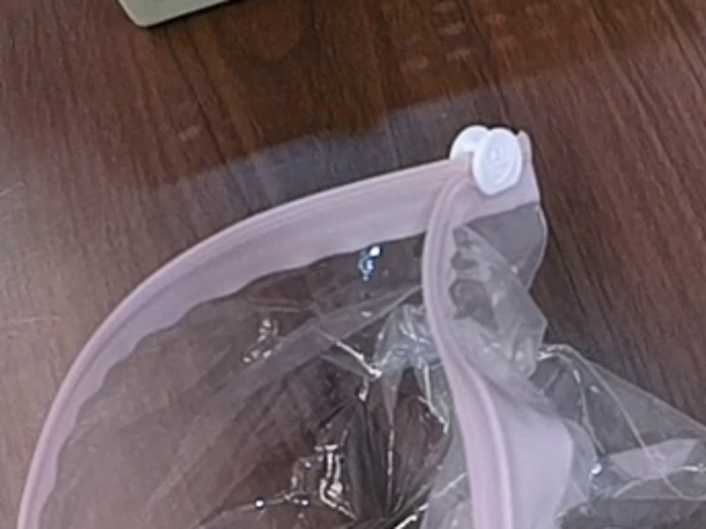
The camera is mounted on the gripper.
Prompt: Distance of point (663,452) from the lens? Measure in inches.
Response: around 7.0 in

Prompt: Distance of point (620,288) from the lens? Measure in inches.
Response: around 7.8 in

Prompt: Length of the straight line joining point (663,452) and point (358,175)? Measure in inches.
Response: around 4.8 in

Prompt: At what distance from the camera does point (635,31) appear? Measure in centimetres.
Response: around 21.8 cm

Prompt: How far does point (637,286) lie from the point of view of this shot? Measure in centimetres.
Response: around 19.8 cm

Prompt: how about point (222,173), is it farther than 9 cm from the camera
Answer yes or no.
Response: yes

